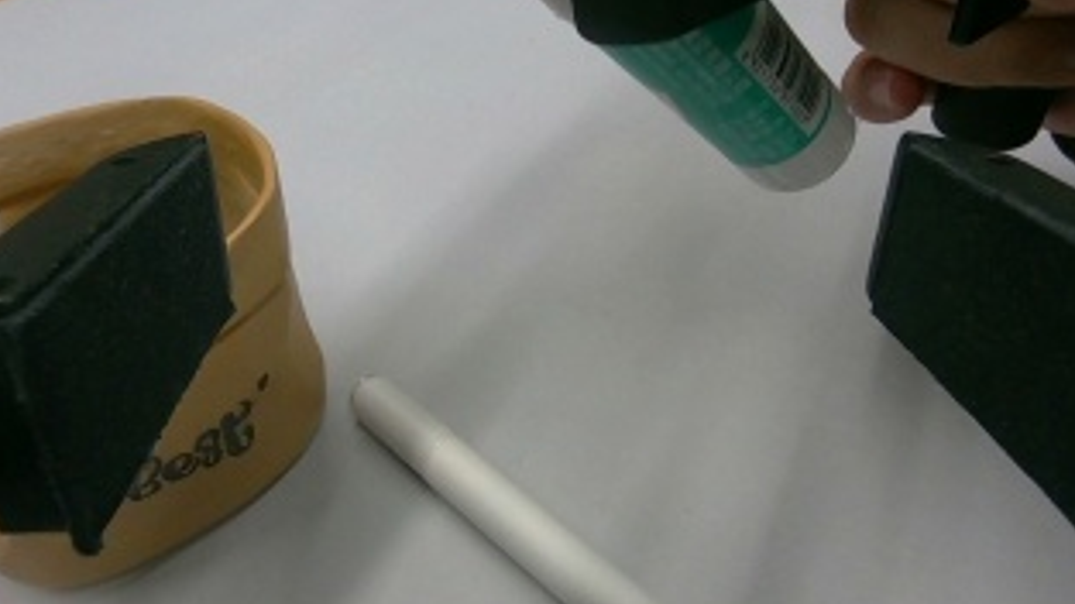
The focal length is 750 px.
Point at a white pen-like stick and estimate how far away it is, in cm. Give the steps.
Pixel: (492, 513)
Edge pixels: (481, 533), (516, 491)
Apparent span = √((516 − 481)² + (533 − 491)²) = 55 px
True span ≈ 1.2 cm
Distance = focal length × true span ÷ apparent span = 750 × 1.2 ÷ 55 = 16.4 cm
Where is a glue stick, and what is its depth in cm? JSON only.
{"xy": [750, 77], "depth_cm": 12.5}
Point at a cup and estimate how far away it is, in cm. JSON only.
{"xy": [235, 416], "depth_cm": 15.4}
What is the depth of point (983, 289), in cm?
7.7
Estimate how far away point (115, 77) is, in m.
0.331
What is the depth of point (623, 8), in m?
0.096
